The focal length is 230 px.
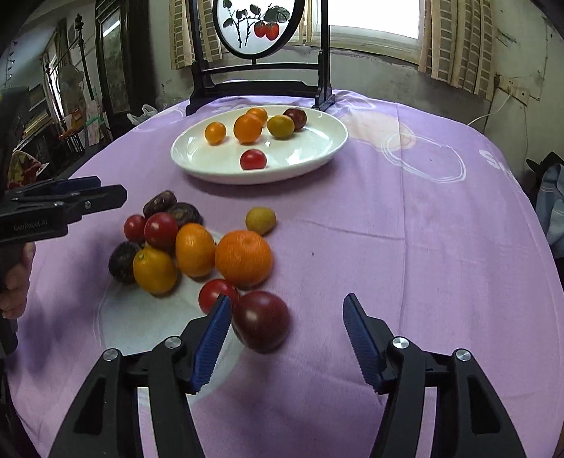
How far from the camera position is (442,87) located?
2.229 feet

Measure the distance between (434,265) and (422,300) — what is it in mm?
42

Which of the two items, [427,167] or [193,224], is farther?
[427,167]

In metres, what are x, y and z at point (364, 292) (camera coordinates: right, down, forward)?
(0.064, 0.049, 0.165)

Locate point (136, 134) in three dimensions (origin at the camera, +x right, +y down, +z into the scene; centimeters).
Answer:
(-34.9, -23.1, 43.6)

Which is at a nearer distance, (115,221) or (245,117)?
(115,221)

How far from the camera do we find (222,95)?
52.4cm

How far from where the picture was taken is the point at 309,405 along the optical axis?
0.362 ft

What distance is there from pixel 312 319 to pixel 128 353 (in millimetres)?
151

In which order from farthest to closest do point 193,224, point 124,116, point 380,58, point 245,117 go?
point 124,116, point 380,58, point 245,117, point 193,224

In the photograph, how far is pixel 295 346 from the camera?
0.140 m

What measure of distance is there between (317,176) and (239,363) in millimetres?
219

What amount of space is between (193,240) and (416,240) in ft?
0.653

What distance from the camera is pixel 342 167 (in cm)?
28.3

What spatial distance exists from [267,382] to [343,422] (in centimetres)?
5.7

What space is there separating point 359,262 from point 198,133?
32.7 cm

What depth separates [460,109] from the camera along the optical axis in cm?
69.4

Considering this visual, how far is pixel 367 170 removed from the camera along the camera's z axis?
0.913 feet

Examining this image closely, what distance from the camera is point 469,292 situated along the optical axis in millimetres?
146

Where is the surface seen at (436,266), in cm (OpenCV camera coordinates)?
(14.0, 3.2, 17.1)

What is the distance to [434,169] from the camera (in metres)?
0.271

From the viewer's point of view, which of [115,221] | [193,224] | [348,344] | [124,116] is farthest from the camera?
[124,116]

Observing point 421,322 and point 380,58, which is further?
point 380,58
